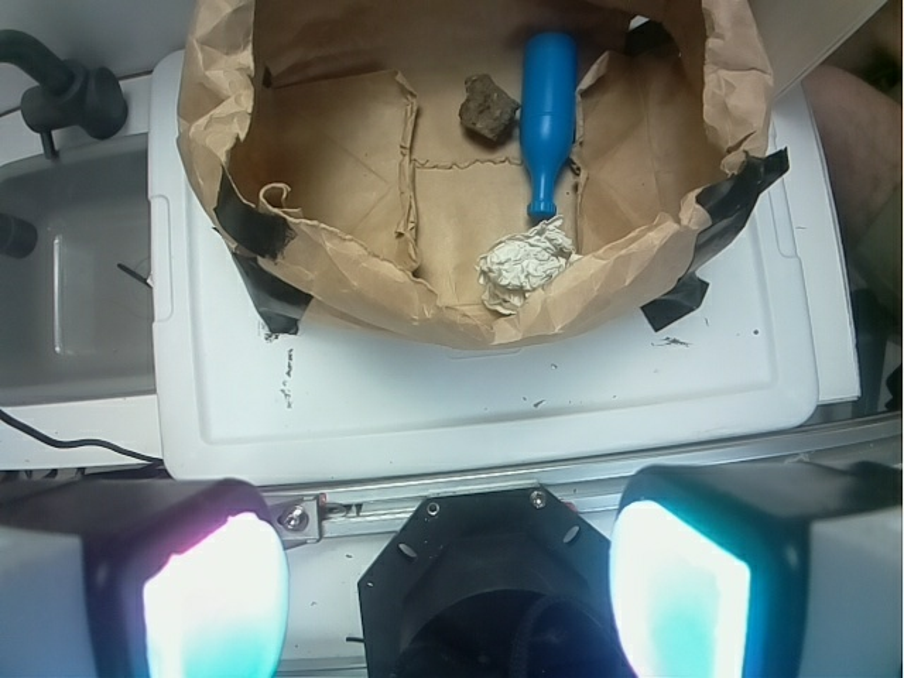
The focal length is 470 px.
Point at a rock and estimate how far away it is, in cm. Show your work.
Pixel: (488, 108)
Opposite edges: (465, 98), (516, 122)
Size in the image = √((516 − 465)² + (122 − 98)²) = 56 px
Actual size ≈ 3.4 cm
Depth = focal length × actual size / size in the image = 470 × 3.4 / 56 = 28.5 cm
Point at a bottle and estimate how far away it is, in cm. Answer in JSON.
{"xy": [547, 113], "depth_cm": 26.4}
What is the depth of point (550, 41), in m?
0.267
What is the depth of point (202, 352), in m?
0.284
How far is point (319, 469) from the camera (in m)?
0.277
